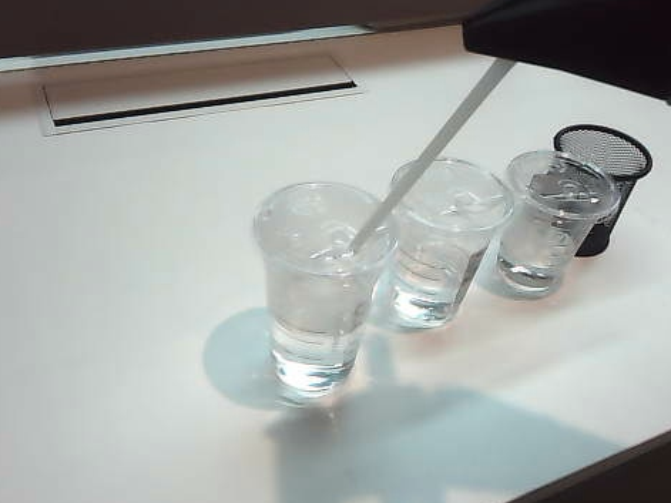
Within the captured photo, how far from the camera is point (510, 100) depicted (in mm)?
883

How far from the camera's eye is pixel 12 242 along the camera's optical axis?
1.936 ft

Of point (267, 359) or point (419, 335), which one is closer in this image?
point (267, 359)

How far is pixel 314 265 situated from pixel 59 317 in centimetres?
25.6

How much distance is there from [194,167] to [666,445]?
520mm

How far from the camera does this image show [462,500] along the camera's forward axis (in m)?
0.44

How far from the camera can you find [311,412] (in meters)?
0.48

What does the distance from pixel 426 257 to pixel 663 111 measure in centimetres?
58.8

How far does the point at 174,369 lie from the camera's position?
50.3cm

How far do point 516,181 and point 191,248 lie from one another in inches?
11.79

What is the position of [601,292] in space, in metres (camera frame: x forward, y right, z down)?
(0.617, 0.255, 0.040)

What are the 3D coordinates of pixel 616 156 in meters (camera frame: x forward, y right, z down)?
(0.621, 0.267, -0.091)

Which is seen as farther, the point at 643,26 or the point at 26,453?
the point at 26,453

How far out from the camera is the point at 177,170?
69.6 cm

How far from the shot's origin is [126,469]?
17.22 inches

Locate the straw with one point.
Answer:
(432,157)

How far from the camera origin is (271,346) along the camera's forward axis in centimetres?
48.7

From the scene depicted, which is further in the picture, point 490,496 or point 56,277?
point 56,277
